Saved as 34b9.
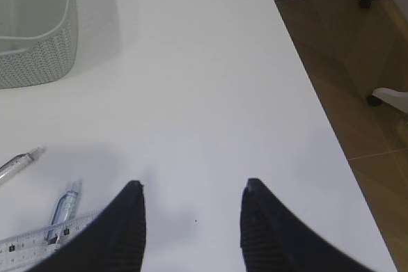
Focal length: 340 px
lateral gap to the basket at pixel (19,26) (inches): left by 8.5
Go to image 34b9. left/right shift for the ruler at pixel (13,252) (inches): left by 6.3
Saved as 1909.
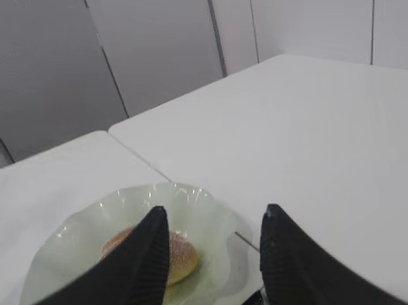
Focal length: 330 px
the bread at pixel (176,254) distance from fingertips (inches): 9.4
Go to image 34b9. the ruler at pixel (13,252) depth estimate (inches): 12.4
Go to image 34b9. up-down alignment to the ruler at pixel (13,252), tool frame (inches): down by 6.6
